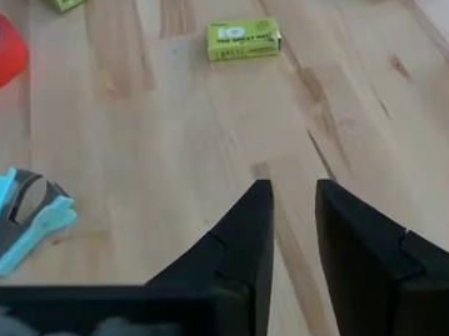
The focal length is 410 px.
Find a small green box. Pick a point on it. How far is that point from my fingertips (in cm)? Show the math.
Where the fingertips would meet: at (304, 203), depth ≈ 10.9 cm
Small green box: at (243, 39), depth ≈ 29.5 cm
Forward = object depth - fingertip depth = 29.5 - 10.9 = 18.6 cm
Right of the fingertips ≈ -2.6 cm
Down from the fingertips ≈ -8.8 cm
Total distance = sqrt(forward^2 + right^2 + down^2) = sqrt(18.6^2 + (-2.6)^2 + (-8.8)^2) = 20.7 cm
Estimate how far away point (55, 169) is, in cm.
25.3
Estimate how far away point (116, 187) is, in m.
0.24
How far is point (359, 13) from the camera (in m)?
0.33
